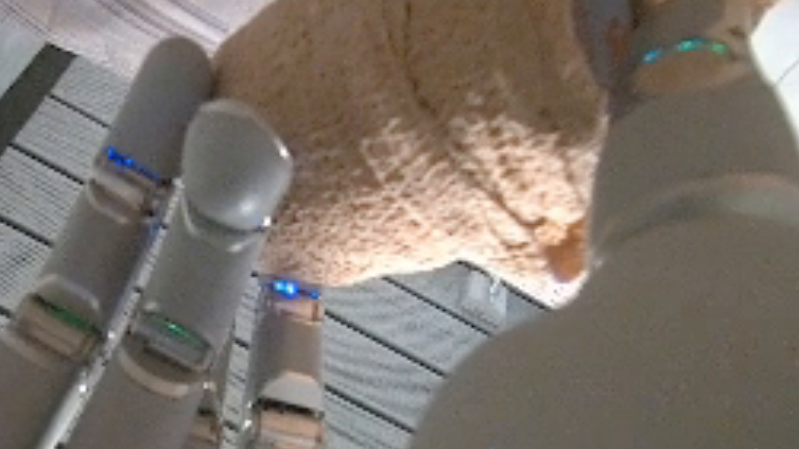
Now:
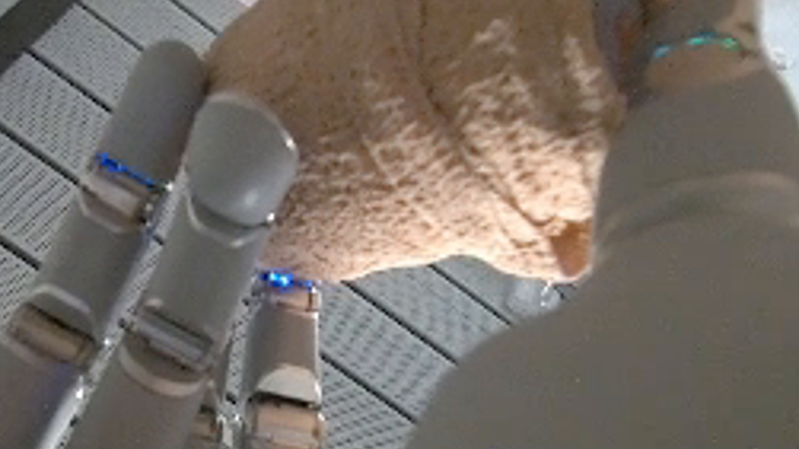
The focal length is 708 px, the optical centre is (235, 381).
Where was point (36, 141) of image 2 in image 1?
[26, 222]
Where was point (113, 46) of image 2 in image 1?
[84, 129]
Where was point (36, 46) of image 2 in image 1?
[17, 139]
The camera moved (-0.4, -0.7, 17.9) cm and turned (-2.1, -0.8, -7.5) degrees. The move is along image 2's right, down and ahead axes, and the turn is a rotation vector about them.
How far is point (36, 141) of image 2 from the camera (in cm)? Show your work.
In image 1: (26, 222)
Lens distortion: small, but non-square pixels can throw off triangulation
Depth ≈ 134.0 cm
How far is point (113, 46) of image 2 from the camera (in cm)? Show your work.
In image 1: (84, 129)
Lens distortion: small, but non-square pixels can throw off triangulation
Depth ≈ 151.5 cm
